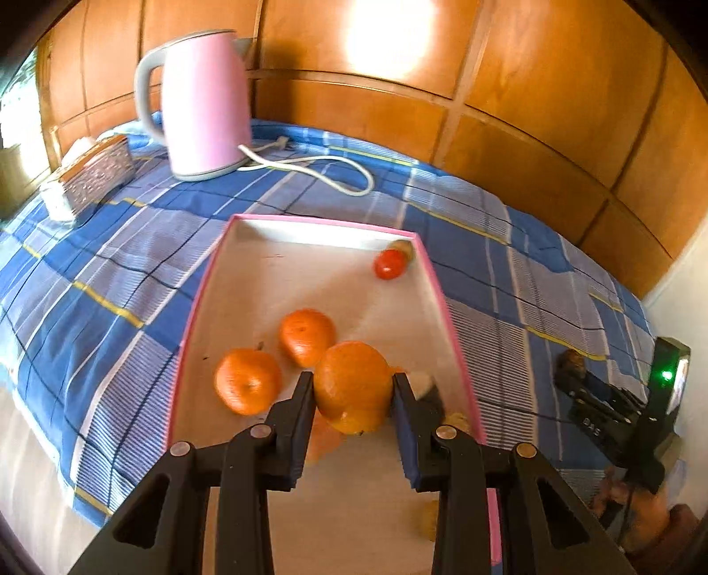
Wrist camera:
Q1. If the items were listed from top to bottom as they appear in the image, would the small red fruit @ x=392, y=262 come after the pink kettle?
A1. Yes.

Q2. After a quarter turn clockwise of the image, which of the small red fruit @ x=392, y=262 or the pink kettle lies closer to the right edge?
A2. The pink kettle.

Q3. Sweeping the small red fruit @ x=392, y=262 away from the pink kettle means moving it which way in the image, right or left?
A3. Right.

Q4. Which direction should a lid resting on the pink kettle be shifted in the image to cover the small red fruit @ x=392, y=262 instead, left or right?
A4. Right.

